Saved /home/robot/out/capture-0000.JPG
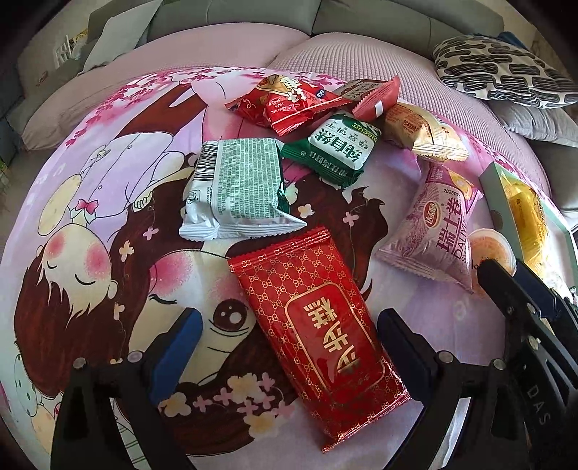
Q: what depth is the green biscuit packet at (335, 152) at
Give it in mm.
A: 130
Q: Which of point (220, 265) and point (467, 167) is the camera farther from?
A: point (467, 167)
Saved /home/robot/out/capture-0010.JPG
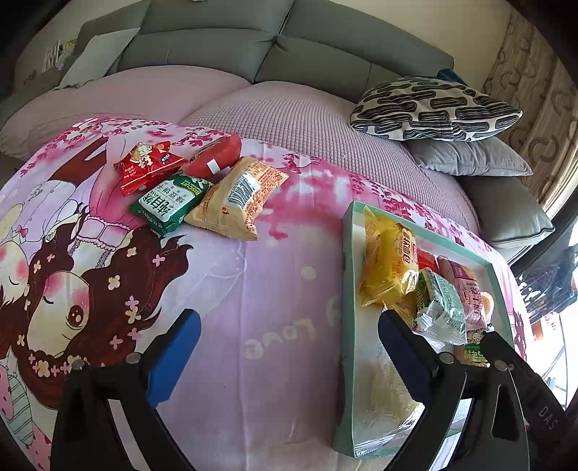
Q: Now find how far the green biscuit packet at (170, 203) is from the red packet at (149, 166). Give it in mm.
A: 49
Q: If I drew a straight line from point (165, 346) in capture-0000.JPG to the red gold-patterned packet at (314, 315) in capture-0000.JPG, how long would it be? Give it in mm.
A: 69
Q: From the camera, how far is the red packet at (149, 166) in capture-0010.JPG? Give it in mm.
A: 169
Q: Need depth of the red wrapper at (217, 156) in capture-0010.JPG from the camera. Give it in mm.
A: 186
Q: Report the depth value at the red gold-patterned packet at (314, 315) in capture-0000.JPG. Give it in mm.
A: 102
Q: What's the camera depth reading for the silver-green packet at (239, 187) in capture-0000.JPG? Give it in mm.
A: 110
